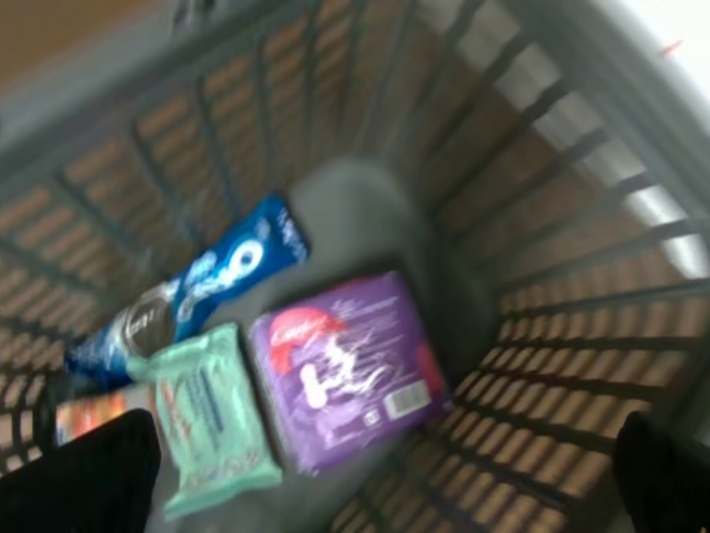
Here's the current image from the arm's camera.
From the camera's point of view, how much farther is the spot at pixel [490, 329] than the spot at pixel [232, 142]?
Around 15.3 cm, I think.
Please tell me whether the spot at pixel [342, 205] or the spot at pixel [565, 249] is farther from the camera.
The spot at pixel [342, 205] is more distant.
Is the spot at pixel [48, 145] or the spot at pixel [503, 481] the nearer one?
The spot at pixel [48, 145] is closer to the camera.
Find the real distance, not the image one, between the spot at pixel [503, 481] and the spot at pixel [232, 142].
It comes to 25.4 cm.
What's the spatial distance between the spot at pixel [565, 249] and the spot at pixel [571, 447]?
It's about 14.5 cm.
